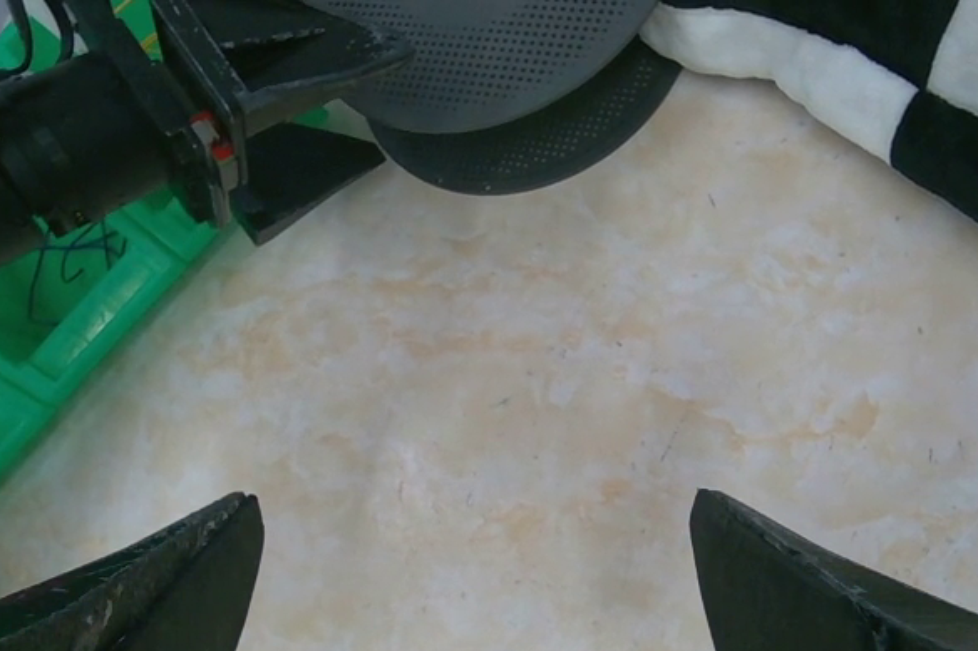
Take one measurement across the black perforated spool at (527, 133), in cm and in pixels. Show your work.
Real size ~ 14.9 cm
Endpoints: (408, 171), (670, 88)
Apparent size = sqrt((670 - 408)**2 + (171 - 88)**2) = 275 px
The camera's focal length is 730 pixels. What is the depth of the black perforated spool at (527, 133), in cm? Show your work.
Depth = focal length * real size / apparent size = 730 * 14.9 / 275 = 39.6 cm
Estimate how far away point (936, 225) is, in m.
0.32
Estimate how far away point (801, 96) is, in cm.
31.9
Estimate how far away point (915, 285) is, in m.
0.32
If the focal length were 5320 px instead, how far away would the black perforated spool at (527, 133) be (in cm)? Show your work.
Depth = focal length * real size / apparent size = 5320 * 14.9 / 275 = 288.2 cm
